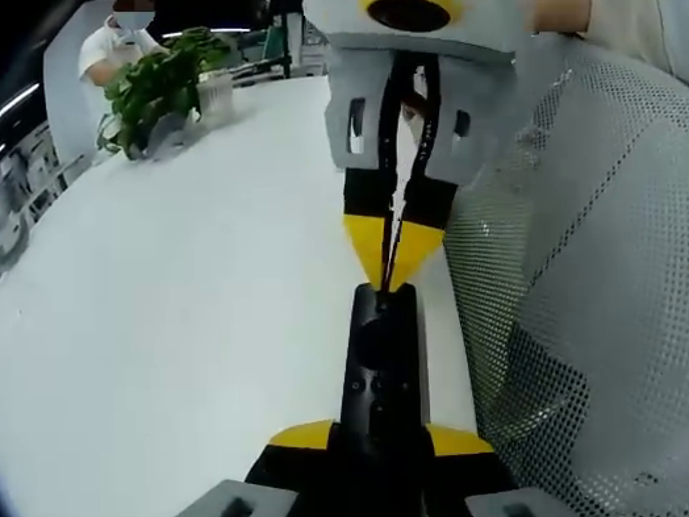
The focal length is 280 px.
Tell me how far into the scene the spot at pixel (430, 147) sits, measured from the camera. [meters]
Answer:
Roughly 0.115 meters from the viewpoint.
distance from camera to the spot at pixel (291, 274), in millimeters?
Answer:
194 millimeters from the camera.
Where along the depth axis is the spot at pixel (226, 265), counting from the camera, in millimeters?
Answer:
I'd say 206 millimeters.
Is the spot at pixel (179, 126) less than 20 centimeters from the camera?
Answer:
No
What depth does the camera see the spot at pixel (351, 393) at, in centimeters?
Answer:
I'd estimate 11.8 centimeters.
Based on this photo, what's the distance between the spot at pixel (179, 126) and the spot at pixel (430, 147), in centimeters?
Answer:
Somewhere around 56.9 centimeters.
